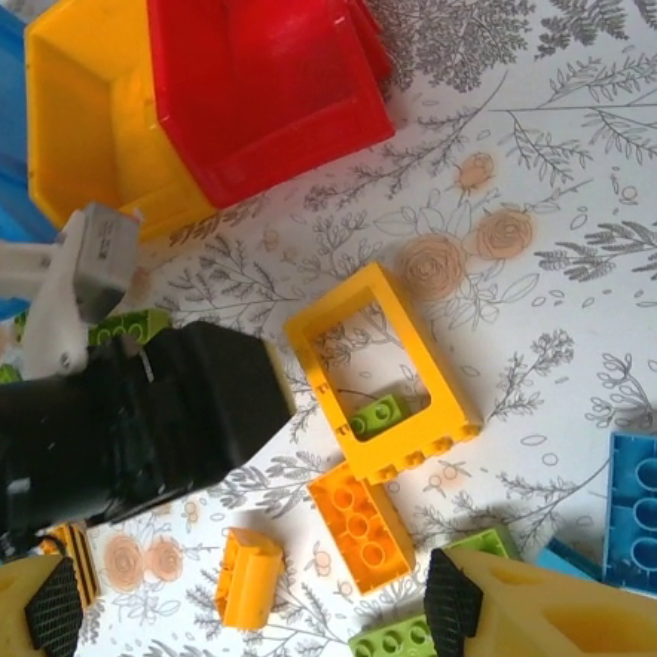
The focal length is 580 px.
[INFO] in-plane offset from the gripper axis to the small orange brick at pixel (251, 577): 0.4 centimeters right / 17.8 centimeters down
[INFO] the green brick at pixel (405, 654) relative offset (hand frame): 7.9 centimeters right / 18.2 centimeters down / 12.6 centimeters forward
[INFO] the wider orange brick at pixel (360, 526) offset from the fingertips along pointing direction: 17.2 centimeters
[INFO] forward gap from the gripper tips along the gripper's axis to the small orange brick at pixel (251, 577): 17.2 centimeters
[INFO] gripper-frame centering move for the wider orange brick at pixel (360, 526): 6.2 centimeters right / 14.2 centimeters down
